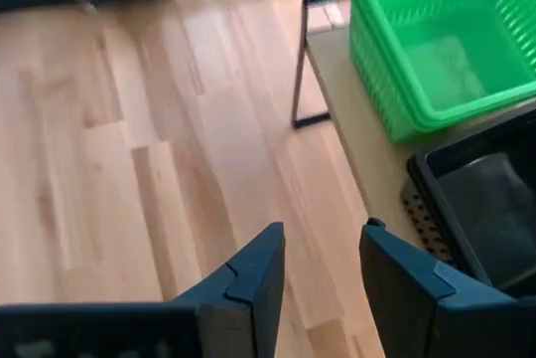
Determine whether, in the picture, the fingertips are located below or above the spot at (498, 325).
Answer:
above
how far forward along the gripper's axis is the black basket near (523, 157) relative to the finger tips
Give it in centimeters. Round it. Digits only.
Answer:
16
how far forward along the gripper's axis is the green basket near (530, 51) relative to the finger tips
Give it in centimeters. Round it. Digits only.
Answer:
21
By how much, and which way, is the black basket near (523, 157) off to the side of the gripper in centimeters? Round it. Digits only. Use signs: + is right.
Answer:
18
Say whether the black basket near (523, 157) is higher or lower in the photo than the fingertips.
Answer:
higher
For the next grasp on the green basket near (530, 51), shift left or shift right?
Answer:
right
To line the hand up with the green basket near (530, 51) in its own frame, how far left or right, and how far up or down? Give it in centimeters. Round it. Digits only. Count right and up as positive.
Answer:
[19, 6]
